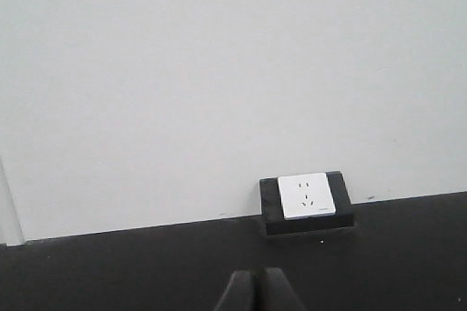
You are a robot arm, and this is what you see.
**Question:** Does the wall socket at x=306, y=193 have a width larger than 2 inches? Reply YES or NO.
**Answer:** YES.

